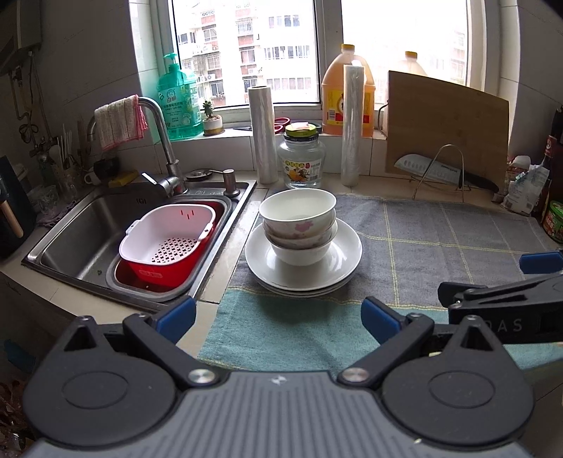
the sink at (81, 240) depth value - 69.8 cm.
direct distance the sink at (81, 240)–point (386, 285) - 88.9 cm.
point (399, 280) camera depth - 39.1 cm.
straight-line distance point (345, 338) to point (346, 147) - 44.3 cm.
point (345, 338) camera range - 32.2 cm.
